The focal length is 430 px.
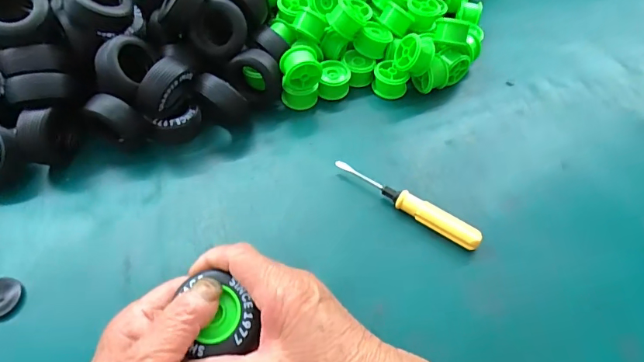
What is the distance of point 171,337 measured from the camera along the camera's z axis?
0.21 m

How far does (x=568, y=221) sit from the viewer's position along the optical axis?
34.9 centimetres

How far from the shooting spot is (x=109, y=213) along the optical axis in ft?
1.09

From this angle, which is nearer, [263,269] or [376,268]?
[263,269]

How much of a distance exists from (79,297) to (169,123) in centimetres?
14.7

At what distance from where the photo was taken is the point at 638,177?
14.98 inches

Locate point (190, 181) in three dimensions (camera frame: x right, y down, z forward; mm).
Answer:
(-108, 0, 355)

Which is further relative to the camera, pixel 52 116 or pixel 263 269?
pixel 52 116

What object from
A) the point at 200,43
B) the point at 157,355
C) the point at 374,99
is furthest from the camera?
the point at 374,99

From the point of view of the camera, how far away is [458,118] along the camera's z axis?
408 millimetres

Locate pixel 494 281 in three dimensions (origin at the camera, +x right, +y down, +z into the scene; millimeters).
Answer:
(125, 73, 315)

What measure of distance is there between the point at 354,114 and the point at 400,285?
0.540 ft

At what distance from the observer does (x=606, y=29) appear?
1.677ft

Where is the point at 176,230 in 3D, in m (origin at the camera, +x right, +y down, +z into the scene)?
(-0.109, 0.037, 0.326)

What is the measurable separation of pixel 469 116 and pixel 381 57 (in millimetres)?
102

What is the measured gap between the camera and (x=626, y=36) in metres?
0.50

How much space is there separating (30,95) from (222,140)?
145 mm

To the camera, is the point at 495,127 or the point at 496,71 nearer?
the point at 495,127

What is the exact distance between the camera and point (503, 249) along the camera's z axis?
33.0 centimetres

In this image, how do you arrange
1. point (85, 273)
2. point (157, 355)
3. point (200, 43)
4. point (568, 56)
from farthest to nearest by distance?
point (568, 56) → point (200, 43) → point (85, 273) → point (157, 355)

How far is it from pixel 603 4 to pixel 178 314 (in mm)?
613

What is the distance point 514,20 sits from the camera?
1.664ft

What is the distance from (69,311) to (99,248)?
0.05 metres
